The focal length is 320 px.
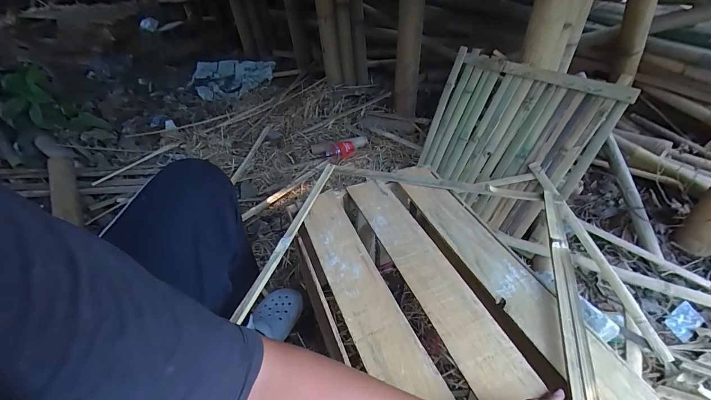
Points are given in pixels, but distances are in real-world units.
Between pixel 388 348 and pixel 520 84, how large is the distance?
832 mm

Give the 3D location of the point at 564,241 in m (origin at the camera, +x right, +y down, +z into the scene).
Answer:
(0.385, 0.077, 0.589)

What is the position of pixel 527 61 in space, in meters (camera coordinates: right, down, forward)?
(0.489, -0.394, 0.909)

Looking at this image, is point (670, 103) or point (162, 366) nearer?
point (162, 366)

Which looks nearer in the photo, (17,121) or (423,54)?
(17,121)

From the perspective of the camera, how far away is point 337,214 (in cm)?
67.8

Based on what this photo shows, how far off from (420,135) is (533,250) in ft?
2.12

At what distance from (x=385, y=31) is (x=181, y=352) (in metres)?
1.89

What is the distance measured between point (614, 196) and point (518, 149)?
1.465 ft

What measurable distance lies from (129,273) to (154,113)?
159.0 centimetres

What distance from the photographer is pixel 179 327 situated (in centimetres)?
24.8

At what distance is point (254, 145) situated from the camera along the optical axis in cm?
135.5

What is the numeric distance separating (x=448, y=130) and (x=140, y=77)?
66.19 inches

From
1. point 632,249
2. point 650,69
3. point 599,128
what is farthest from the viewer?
point 650,69

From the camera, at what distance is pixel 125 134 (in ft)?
4.75

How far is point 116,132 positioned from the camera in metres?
1.43

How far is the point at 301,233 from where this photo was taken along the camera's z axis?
653 mm

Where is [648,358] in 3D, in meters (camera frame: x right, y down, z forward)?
(0.673, 0.363, 0.734)

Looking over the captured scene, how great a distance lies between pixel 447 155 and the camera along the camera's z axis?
1.08 meters

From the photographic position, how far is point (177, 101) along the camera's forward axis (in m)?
1.68

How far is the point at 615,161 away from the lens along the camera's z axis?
1.00 meters

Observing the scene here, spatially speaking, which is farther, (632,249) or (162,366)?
(632,249)

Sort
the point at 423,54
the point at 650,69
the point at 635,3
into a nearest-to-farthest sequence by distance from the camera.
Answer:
the point at 635,3 → the point at 650,69 → the point at 423,54
